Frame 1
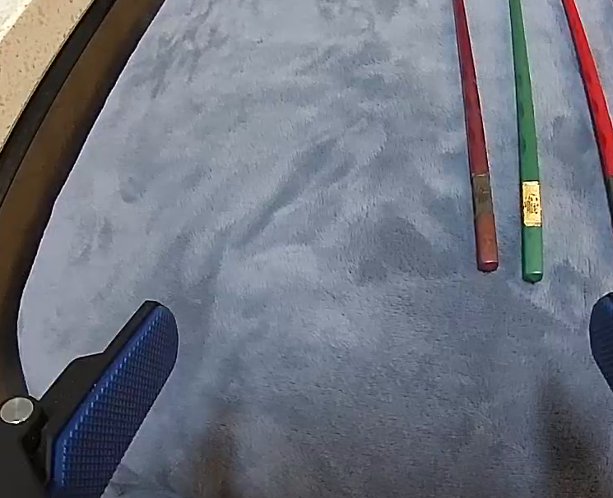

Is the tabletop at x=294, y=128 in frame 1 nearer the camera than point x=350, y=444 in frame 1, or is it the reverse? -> Point x=350, y=444 in frame 1.
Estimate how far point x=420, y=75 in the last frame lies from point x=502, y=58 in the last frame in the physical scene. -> 4.1 cm.
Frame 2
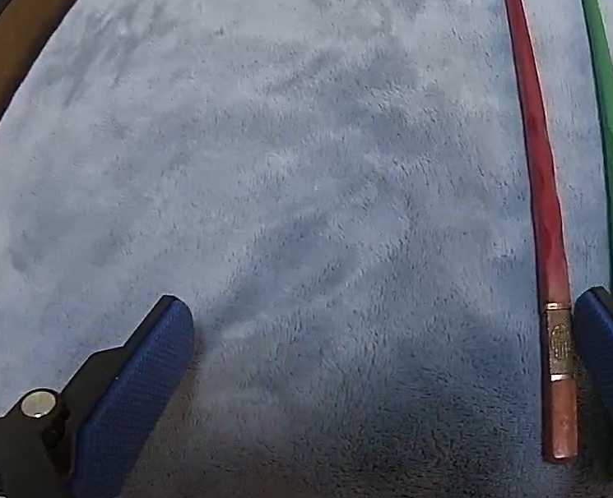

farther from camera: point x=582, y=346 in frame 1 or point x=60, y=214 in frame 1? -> Point x=60, y=214 in frame 1.
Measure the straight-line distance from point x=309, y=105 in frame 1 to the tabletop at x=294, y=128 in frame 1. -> 1.5 cm.
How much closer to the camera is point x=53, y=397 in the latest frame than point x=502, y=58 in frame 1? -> 13.4 cm.
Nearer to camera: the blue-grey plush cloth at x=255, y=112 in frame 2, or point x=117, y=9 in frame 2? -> The blue-grey plush cloth at x=255, y=112 in frame 2.
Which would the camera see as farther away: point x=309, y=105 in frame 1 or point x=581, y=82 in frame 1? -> Point x=309, y=105 in frame 1.
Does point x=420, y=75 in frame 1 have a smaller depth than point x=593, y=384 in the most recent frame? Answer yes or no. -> No.
